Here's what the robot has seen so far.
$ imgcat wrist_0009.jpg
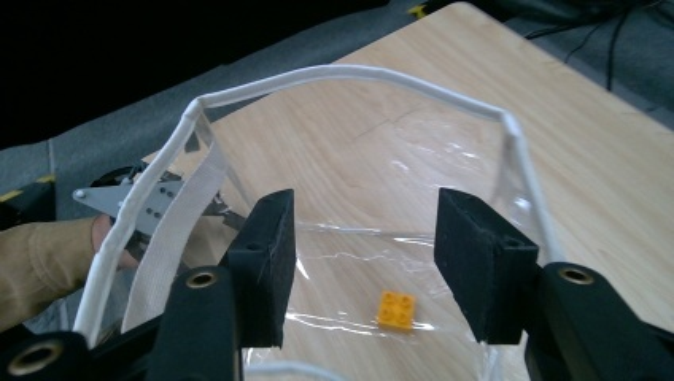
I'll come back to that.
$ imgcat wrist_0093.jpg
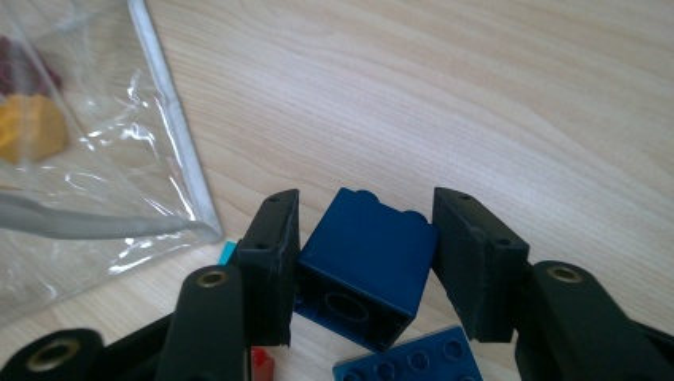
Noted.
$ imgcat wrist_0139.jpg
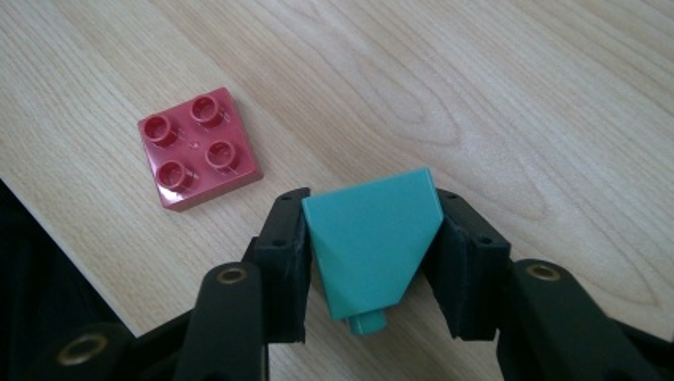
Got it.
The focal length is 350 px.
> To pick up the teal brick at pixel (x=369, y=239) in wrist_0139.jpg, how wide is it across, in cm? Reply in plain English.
roughly 2.6 centimeters
